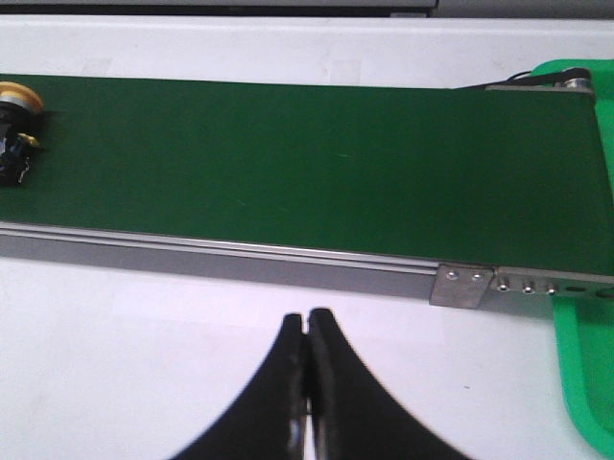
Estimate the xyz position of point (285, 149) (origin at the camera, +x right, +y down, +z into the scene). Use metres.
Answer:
(-0.014, -0.053, 0.362)

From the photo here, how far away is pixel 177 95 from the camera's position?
15.79 inches

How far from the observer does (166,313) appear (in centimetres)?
38.1

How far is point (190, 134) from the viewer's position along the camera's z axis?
14.89 inches

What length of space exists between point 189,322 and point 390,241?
17.4 cm

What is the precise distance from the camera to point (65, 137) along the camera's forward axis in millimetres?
389

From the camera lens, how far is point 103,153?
377mm

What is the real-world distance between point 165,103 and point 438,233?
0.25 meters

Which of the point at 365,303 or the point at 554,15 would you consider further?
the point at 554,15

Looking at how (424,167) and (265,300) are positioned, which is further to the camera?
(265,300)

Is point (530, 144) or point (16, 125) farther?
point (16, 125)

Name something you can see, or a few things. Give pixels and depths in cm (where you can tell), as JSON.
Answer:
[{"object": "white desk", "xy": [144, 364], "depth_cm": 36.1}, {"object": "button", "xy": [14, 125]}, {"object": "green bin", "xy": [585, 364], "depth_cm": 32.7}]

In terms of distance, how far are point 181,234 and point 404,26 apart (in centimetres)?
35.1

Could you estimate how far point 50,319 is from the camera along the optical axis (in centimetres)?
38.7

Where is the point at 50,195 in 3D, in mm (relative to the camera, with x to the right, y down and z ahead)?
(-192, -18, 360)

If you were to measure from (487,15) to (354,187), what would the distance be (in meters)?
0.32

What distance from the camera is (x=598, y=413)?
0.31 m

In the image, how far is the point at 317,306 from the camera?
37.2 centimetres
